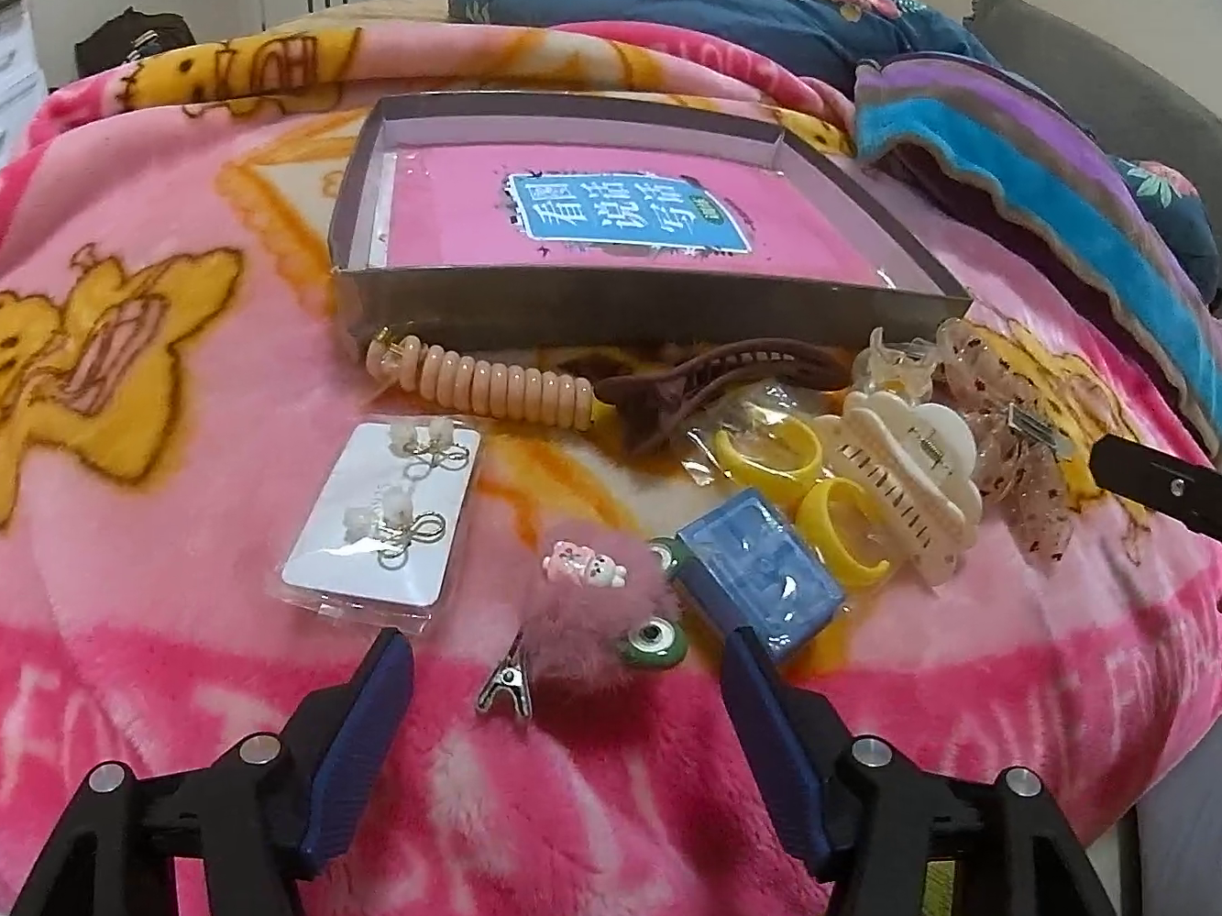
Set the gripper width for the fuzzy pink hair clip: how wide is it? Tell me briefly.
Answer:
roughly 0.034 metres
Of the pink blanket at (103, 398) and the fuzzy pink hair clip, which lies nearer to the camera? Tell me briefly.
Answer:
the fuzzy pink hair clip
